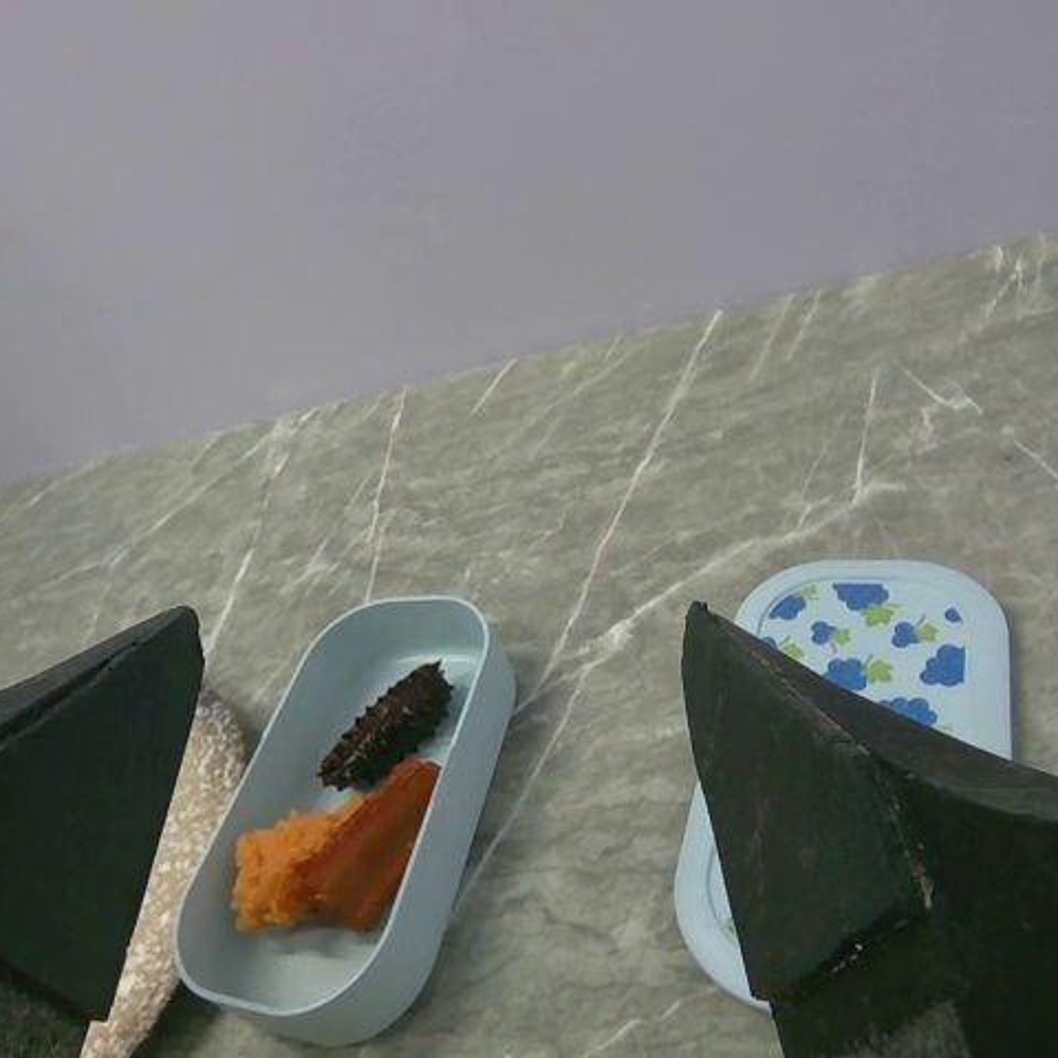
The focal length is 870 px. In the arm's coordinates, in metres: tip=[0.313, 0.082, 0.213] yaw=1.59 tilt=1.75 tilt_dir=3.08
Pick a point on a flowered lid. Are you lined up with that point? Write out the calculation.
Flowered lid: pixel (869, 662)
Spot straight below the gripper: (726, 1057)
Gap right in the picture ≈ 0.086 m
Gap up in the picture ≈ 0.123 m
Picture right, in the arm's axes = (cos(yaw), sin(yaw)) = (cos(1.59), sin(1.59)) = (-0.019, 1.000)
Picture up, in the arm's axes = (-sin(yaw), cos(yaw)) = (-1.000, -0.019)
Move = gap right * picture right + gap up * picture up = 0.086 * (-0.019, 1.000) + 0.123 * (-1.000, -0.019) = (-0.125, 0.084) m
Goal = tip + move = (0.313, 0.082) + (-0.125, 0.084) = (0.188, 0.166) m
Length of the move = sqrt((-0.125)^2 + 0.084^2) = 0.151 m
Lined up (within 0.02 m)? 0.151 >= 0.02, so no
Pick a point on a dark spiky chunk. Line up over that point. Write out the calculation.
Dark spiky chunk: pixel (389, 724)
Spot straight below the gripper: (726, 1057)
Gap right in the picture ≈ -0.113 m
Gap up in the picture ≈ 0.141 m
Picture right, in the arm's axes = (cos(yaw), sin(yaw)) = (cos(1.59), sin(1.59)) = (-0.019, 1.000)
Picture up, in the arm's axes = (-sin(yaw), cos(yaw)) = (-1.000, -0.019)
Move = gap right * picture right + gap up * picture up = -0.113 * (-0.019, 1.000) + 0.141 * (-1.000, -0.019) = (-0.139, -0.116) m
Goal = tip + move = (0.313, 0.082) + (-0.139, -0.116) = (0.174, -0.034) m
Length of the move = sqrt((-0.139)^2 + (-0.116)^2) = 0.181 m
Already lined up (within 0.02 m)? 0.181 >= 0.02, so no
